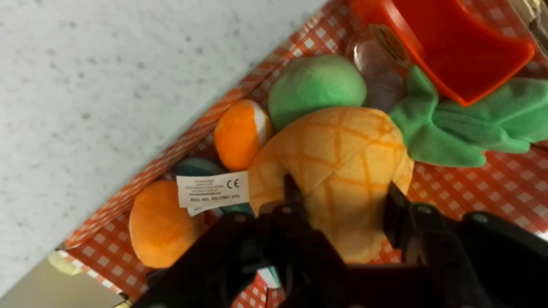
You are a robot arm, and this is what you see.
Pick the nearer of pixel 5,273 and the plush toy seen at 338,149. Tell me briefly.
That's pixel 5,273.

Please identify which of pixel 467,94 and pixel 309,242 is nearest the camera. Tell me briefly.
Pixel 309,242 is closer to the camera.

i need the depth for the red container seen at 467,47
[cm] Tell me briefly.
Depth: 16.4 centimetres.

Please identify which of pixel 275,173 and pixel 170,279 is nearest the camera. Tell me briefly.
That's pixel 170,279.

Check whether the distance from the camera to pixel 414,246 exceeds 30 centimetres.
no

What depth does the camera see pixel 156,219 at? [cm] Tell me briefly.
I'd say 18.9 centimetres.

How much distance lies between the plush toy seen at 338,149 and pixel 467,94, point to point? [cm] Tell me briefly.
I'd say 7.4 centimetres.

